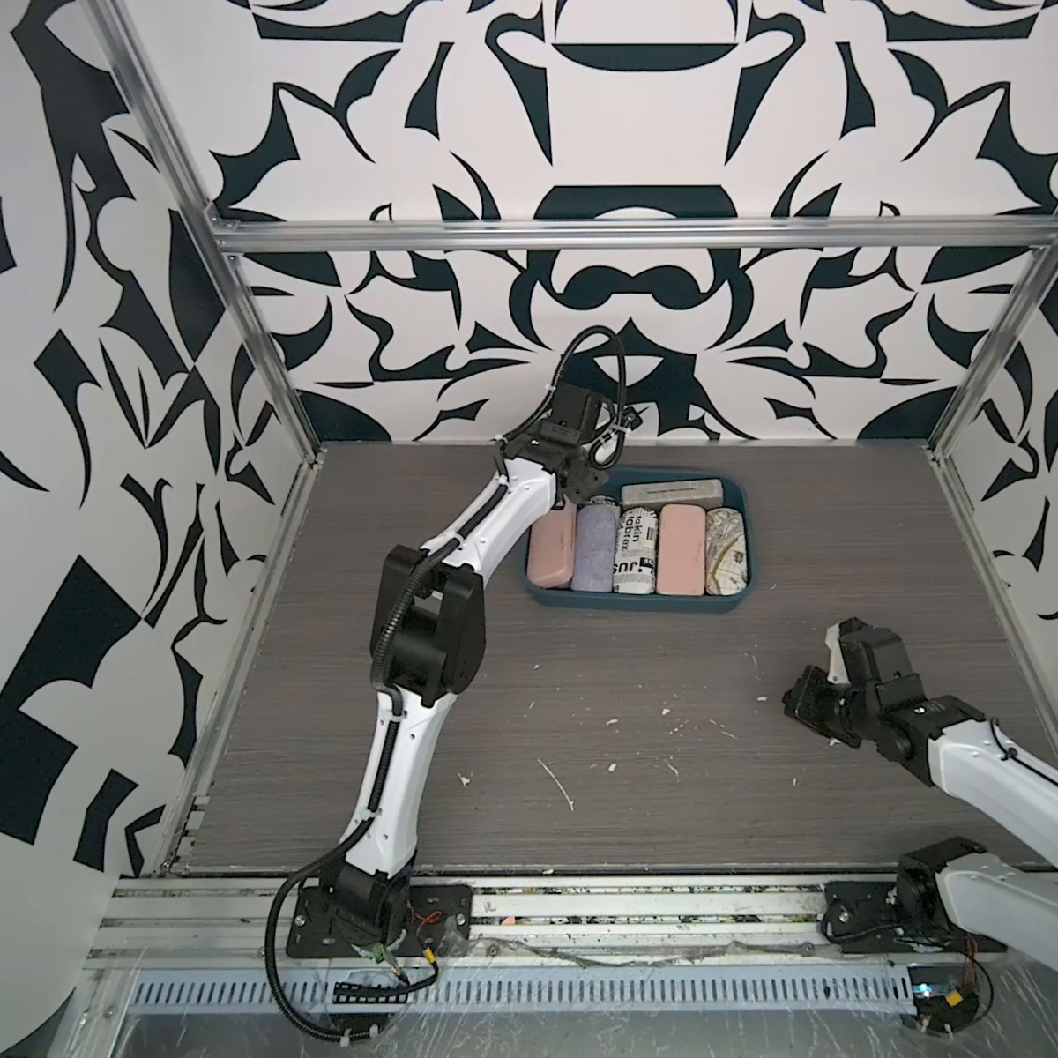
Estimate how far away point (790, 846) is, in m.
0.81
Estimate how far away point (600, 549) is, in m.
1.01
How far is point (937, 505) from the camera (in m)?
1.18
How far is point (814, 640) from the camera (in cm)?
99.4
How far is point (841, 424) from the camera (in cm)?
125.8
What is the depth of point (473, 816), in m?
0.84
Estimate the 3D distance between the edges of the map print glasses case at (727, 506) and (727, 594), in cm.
14.7
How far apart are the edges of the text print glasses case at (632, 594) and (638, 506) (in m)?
0.14
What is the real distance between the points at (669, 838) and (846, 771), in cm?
25.5
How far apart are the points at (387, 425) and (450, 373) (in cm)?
17.9
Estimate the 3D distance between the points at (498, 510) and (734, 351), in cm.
62.9
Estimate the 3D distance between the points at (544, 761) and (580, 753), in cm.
4.9
